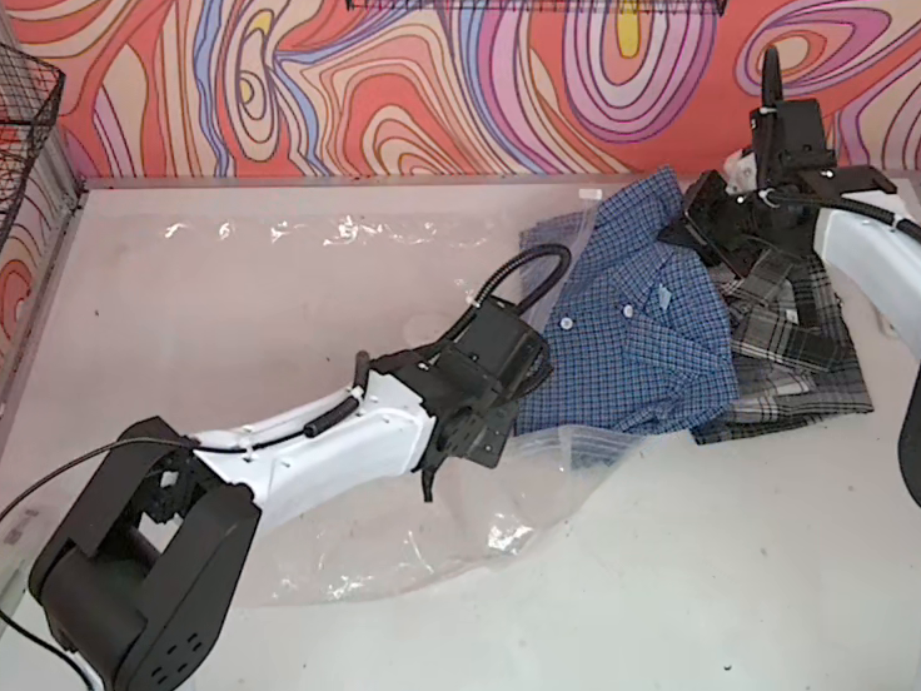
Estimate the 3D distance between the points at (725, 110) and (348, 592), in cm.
74.6
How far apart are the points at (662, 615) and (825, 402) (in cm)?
29.9
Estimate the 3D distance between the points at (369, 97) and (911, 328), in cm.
72.5
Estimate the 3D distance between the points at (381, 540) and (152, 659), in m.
0.449
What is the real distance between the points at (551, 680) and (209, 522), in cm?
47.2
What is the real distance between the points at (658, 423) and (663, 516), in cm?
9.5
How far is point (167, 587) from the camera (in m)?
0.469
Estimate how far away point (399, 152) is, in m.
1.234
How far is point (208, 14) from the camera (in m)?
1.074
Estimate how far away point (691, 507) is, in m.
0.948
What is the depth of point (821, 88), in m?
1.163
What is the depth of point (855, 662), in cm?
84.1
